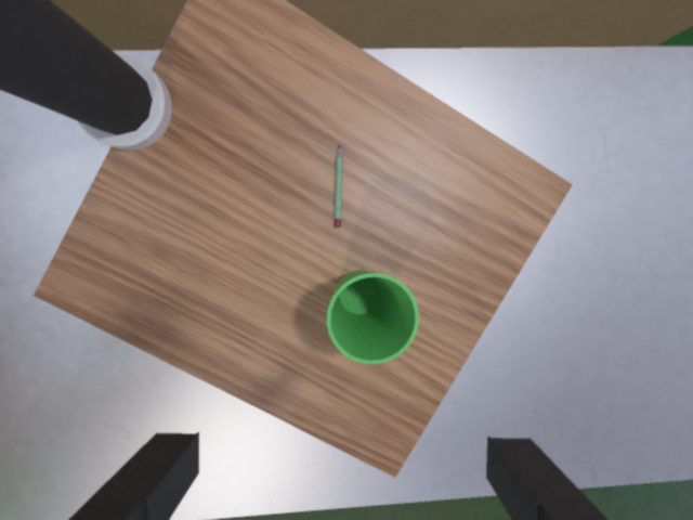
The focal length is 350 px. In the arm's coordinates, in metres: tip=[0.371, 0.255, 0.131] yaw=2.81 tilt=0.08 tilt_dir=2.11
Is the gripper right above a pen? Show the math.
Pen: pixel (338, 189)
Where the gripper would land: (331, 313)
Error right in the picture ~ 0.008 m
Error up in the picture ~ 0.113 m
Picture right, in the arm's axes = (cos(yaw), sin(yaw)) = (cos(2.81), sin(2.81)) = (-0.946, 0.326)
Picture up, in the arm's axes = (-sin(yaw), cos(yaw)) = (-0.326, -0.946)
Move = error right * picture right + error up * picture up = 0.008 * (-0.946, 0.326) + 0.113 * (-0.326, -0.946) = (-0.044, -0.104) m
Goal = tip + move = (0.371, 0.255) + (-0.044, -0.104) = (0.327, 0.151) m
Distance to move = sqrt((-0.044)**2 + (-0.104)**2) = 0.113 m
Lined up (within 0.02 m)? 0.113 >= 0.02, so no
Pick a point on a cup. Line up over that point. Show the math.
Cup: pixel (371, 316)
Where the gripper would land: (331, 313)
Error right in the picture ~ 0.045 m
Error up in the picture ~ -0.024 m
Picture right, in the arm's axes = (cos(yaw), sin(yaw)) = (cos(2.81), sin(2.81)) = (-0.946, 0.326)
Picture up, in the arm's axes = (-sin(yaw), cos(yaw)) = (-0.326, -0.946)
Move = error right * picture right + error up * picture up = 0.045 * (-0.946, 0.326) + (-0.024) * (-0.326, -0.946) = (-0.035, 0.037) m
Goal = tip + move = (0.371, 0.255) + (-0.035, 0.037) = (0.336, 0.292) m
Distance to move = sqrt((-0.035)**2 + 0.037**2) = 0.051 m
Lined up before the move (within 0.02 m)? 0.051 >= 0.02, so no
